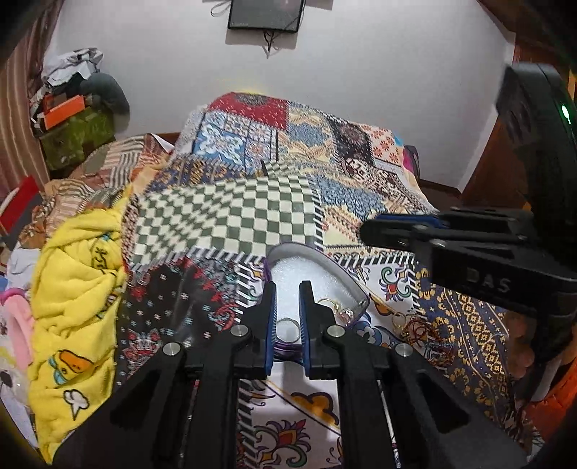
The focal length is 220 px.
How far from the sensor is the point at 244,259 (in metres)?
0.225

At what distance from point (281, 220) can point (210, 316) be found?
0.134 m

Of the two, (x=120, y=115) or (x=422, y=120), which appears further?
(x=422, y=120)

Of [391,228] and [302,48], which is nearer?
[391,228]

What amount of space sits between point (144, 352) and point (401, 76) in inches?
69.56

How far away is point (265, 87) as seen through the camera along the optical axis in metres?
1.161

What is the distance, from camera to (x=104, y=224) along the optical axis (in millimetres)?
285

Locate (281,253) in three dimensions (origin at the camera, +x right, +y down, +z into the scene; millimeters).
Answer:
(-8, 20, 208)

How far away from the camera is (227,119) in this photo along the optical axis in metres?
0.521

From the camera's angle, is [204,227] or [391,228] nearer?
[391,228]

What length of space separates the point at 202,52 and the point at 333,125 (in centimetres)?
101.4

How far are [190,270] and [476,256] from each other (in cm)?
21.8

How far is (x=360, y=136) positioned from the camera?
0.666 m

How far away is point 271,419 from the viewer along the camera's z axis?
0.395ft

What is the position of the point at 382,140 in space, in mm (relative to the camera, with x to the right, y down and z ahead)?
(332, -331, 695)

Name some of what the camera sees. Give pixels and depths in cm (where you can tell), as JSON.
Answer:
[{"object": "yellow blanket", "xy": [71, 288]}, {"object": "silver ring", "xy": [287, 326]}, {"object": "screen", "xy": [265, 14]}, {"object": "heart-shaped jewelry box", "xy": [306, 250], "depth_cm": 21.1}, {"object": "gold ring", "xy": [327, 303]}, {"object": "patchwork bedspread", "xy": [230, 220], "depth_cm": 23.8}]

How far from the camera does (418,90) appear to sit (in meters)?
1.152

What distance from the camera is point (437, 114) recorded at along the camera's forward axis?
4.182 ft
